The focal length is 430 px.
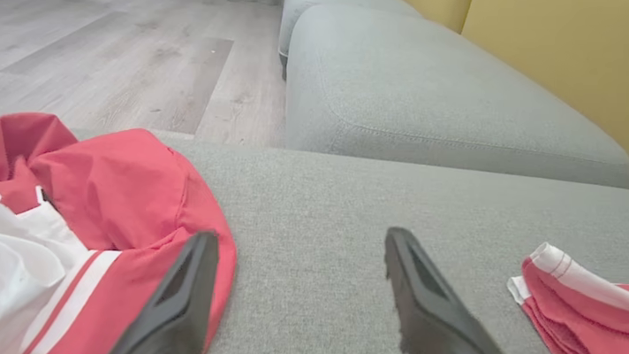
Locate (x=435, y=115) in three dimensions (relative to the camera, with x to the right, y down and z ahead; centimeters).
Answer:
(19.2, -9.7, 69.9)

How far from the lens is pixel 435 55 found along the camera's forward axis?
1.022 m

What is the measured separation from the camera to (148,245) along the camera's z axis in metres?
0.243

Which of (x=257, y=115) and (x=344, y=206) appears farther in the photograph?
(x=257, y=115)

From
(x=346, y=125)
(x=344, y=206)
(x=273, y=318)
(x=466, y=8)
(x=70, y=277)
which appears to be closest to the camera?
(x=70, y=277)

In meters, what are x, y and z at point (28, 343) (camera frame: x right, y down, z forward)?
(-0.129, 0.075, 0.182)

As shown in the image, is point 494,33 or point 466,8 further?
point 466,8

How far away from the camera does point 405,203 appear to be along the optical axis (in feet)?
1.233

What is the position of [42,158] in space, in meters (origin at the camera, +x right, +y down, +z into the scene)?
(-0.169, -0.012, 0.261)

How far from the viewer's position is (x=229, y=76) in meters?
1.805

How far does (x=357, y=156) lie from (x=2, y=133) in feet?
1.555

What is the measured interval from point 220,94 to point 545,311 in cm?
147.9

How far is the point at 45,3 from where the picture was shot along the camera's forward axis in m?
2.413

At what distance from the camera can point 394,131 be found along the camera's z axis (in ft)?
2.170

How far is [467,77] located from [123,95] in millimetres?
1106

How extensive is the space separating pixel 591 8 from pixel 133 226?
1.102 meters

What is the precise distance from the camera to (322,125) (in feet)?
2.288

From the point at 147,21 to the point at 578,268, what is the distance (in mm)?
2548

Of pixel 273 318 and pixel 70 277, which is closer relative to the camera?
pixel 70 277

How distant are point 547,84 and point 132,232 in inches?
43.57

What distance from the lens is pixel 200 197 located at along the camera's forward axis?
296 millimetres

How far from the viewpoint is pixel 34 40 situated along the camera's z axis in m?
1.802

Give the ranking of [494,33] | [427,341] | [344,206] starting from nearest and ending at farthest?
[427,341] < [344,206] < [494,33]
